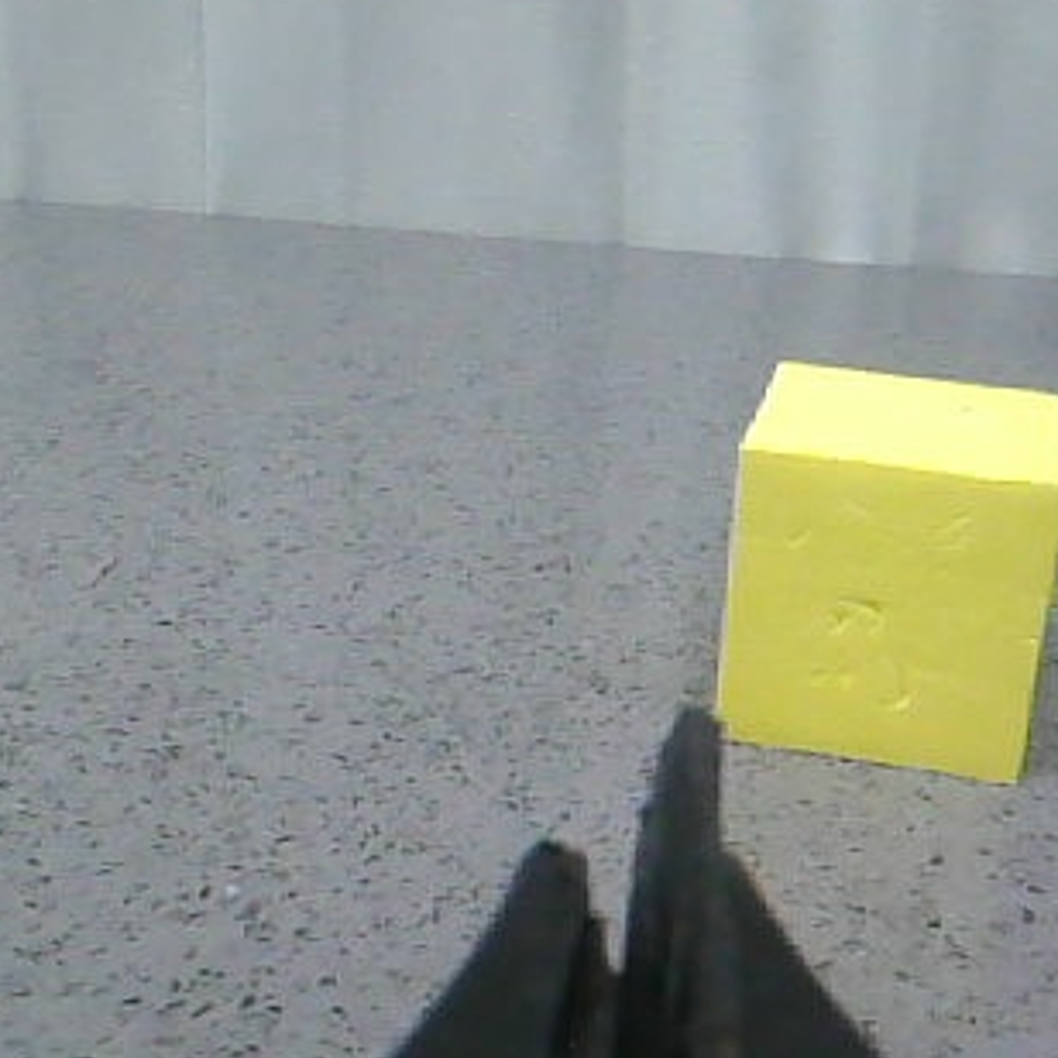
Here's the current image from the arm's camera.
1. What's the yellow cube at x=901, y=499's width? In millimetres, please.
The yellow cube at x=901, y=499: about 59 mm.
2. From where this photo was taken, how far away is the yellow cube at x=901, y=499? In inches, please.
Somewhere near 12.1 in.
